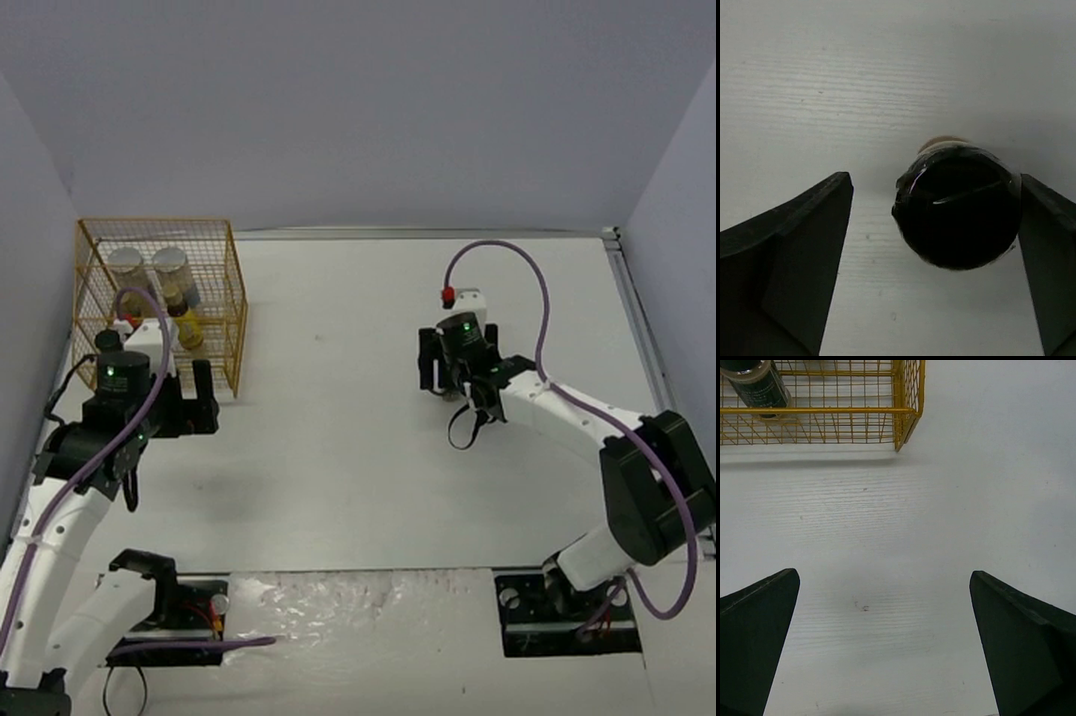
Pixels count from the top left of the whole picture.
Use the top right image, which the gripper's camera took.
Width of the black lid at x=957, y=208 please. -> 40 mm
